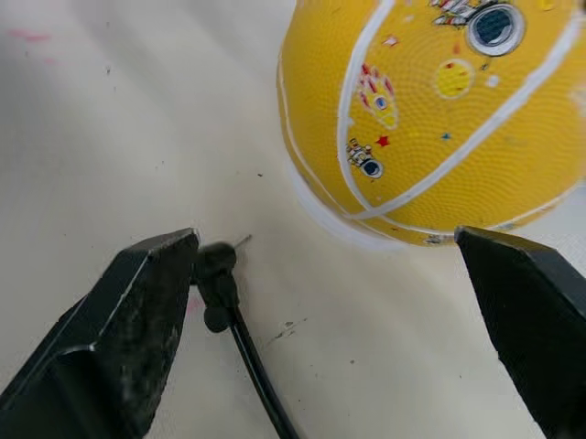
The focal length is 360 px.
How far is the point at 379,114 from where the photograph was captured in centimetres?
14.0

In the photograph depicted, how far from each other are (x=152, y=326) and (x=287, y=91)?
0.136 meters

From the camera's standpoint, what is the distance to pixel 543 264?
6.9 cm

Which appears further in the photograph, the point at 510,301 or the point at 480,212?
the point at 480,212

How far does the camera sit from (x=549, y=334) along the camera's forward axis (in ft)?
0.210

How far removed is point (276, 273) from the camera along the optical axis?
0.208 m

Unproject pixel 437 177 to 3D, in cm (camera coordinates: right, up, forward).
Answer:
(5.8, 1.5, 14.3)

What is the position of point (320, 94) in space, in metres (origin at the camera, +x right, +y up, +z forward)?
(0.012, 0.051, 0.151)

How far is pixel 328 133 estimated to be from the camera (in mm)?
155

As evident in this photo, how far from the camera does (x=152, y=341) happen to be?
7.0cm

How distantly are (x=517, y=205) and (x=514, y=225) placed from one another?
1.9 cm

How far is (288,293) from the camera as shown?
0.203 metres

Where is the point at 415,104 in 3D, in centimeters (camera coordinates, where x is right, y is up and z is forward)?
(4.6, 4.1, 13.3)

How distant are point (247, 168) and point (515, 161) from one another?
161 mm

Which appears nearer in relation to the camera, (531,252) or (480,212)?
(531,252)

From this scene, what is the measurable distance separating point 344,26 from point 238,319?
0.138 metres

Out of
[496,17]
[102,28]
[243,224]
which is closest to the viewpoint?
[496,17]

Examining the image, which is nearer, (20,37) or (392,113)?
(392,113)

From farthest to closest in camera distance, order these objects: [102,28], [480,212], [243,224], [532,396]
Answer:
[102,28] → [243,224] → [480,212] → [532,396]

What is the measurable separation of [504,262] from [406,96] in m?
0.078

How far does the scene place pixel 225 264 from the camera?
0.590 feet

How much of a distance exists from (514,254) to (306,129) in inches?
4.31

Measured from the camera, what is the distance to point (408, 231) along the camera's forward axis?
0.579 ft
